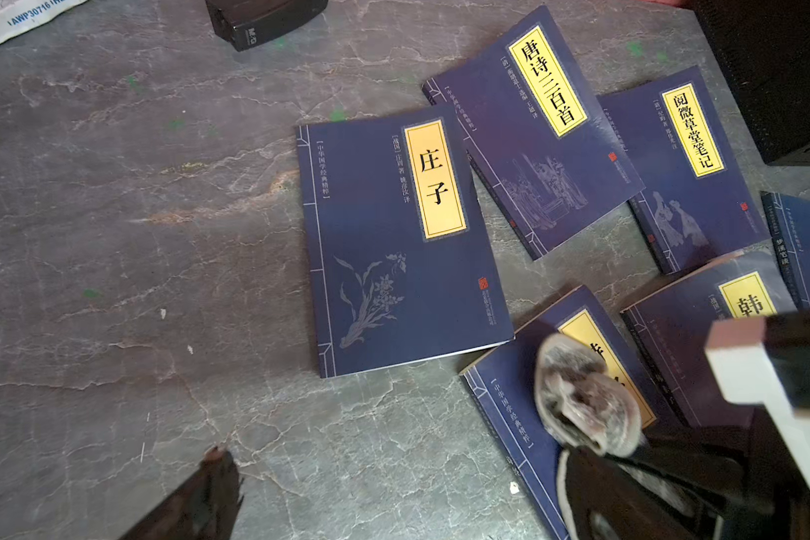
How long is the yellow title label at (533, 56) in actual size, in cm? Digits only. -> 9.3
What's the camera depth reading for the yellow title label at (533, 56), in cm? Digits only. -> 31.2
How far are the black stapler at (256, 12) and the yellow title label at (533, 56) from each other, in cm? Digits only. -> 24.6
How broad is the yellow title label at (533, 56), in cm? Digits only. -> 3.2
